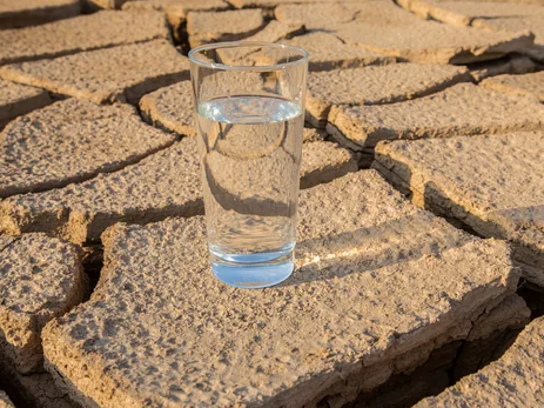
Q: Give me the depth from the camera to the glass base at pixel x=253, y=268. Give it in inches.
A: 26.4in
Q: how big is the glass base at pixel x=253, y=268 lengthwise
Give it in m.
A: 0.049m
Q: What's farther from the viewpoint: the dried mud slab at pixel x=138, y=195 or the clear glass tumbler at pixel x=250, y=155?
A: the dried mud slab
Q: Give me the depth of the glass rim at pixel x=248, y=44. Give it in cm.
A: 66.7cm
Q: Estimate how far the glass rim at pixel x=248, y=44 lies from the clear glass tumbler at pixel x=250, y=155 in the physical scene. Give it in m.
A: 0.076m
